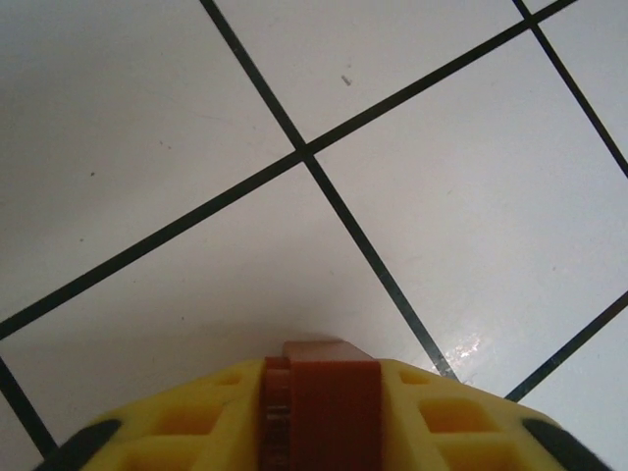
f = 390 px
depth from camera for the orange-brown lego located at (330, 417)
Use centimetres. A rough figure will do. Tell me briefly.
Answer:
Around 8 centimeters.
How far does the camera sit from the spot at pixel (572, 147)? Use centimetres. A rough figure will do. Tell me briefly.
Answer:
Estimated at 14 centimeters.
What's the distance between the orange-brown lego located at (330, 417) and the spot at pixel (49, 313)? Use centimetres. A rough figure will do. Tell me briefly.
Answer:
Roughly 8 centimeters.
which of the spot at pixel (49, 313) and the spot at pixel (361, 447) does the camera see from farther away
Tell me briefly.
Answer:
Farther: the spot at pixel (49, 313)
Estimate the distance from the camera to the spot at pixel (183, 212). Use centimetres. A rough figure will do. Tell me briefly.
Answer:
11 centimeters from the camera.
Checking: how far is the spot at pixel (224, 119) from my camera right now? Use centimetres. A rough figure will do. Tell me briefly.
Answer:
About 12 centimeters.
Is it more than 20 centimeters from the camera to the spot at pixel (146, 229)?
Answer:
no
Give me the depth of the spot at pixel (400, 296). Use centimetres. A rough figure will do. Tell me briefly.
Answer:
Looks like 12 centimeters.
